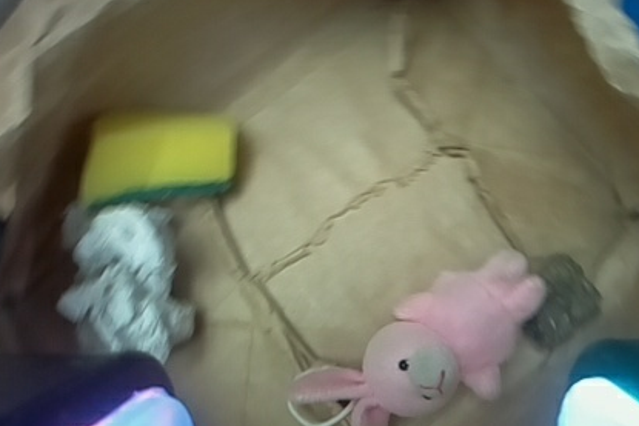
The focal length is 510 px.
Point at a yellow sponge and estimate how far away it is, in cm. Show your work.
Position in the image: (160, 156)
Opposite edges: (83, 165), (237, 152)
Size in the image = √((237 - 83)² + (165 - 152)²) = 155 px
Actual size ≈ 5.8 cm
Depth = focal length × actual size / size in the image = 510 × 5.8 / 155 = 19.1 cm
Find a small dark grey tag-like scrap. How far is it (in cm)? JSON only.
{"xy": [564, 300], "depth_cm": 19.9}
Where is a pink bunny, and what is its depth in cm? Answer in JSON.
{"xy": [436, 359], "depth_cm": 18.3}
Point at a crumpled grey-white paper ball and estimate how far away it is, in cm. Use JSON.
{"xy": [123, 277], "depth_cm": 17.7}
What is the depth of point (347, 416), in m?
0.19
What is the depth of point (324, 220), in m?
0.23
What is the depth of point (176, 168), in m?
0.20
